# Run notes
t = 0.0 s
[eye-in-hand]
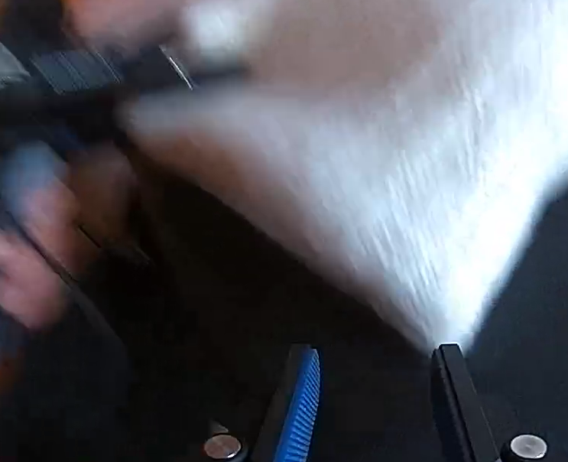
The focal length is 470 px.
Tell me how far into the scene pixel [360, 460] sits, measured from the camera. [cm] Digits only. 15.0
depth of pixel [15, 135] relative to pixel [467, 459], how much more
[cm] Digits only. 12.8
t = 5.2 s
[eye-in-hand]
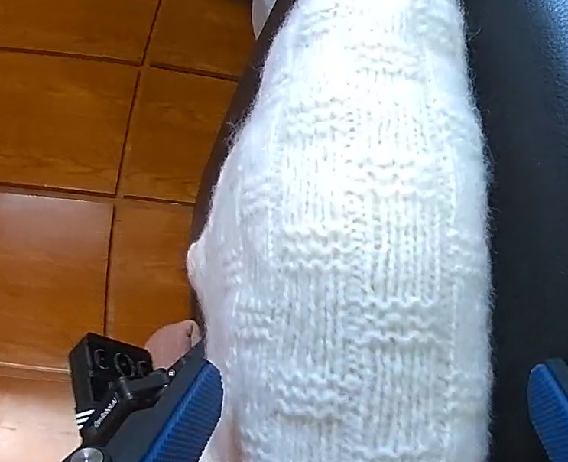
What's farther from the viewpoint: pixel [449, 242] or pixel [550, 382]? pixel [449, 242]
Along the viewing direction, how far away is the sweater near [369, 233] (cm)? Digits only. 11.7
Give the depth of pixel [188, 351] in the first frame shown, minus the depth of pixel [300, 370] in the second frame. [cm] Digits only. 9.1
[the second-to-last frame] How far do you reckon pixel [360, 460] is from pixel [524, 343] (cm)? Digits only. 7.2
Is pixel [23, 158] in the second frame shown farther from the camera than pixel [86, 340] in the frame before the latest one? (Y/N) Y
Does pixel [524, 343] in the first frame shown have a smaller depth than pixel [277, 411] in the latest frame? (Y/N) N
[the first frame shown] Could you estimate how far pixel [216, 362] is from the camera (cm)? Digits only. 20.0
